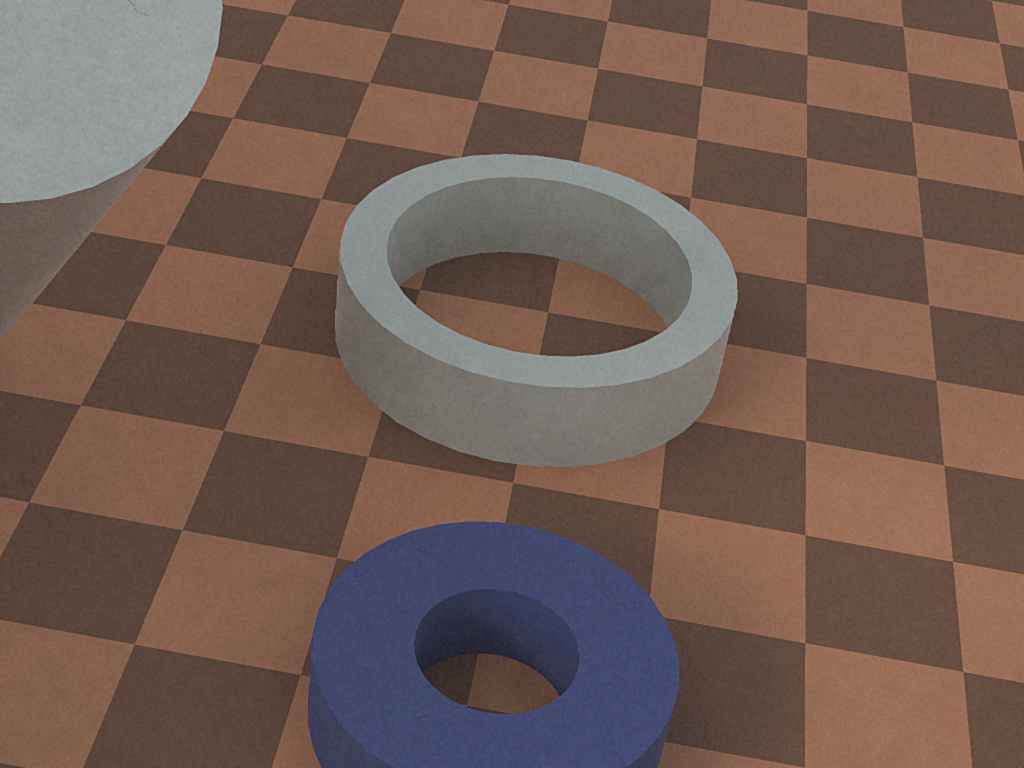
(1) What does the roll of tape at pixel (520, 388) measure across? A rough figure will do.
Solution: ~9 cm
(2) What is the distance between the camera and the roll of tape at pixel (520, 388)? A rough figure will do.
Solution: ~39 cm
